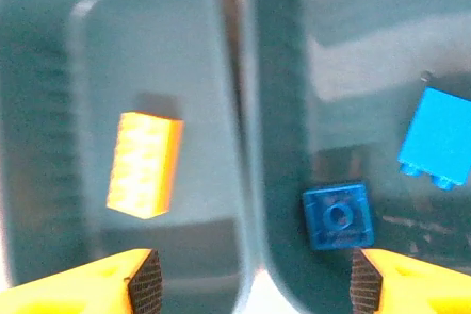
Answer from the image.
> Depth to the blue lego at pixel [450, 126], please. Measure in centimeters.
19.8 cm
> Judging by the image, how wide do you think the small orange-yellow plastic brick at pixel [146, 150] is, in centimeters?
4.0 cm
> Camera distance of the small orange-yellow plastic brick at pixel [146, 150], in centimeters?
27.0 cm
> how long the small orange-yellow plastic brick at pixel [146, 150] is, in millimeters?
66 mm
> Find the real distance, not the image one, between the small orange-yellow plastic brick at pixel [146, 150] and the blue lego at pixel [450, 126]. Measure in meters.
0.178 m
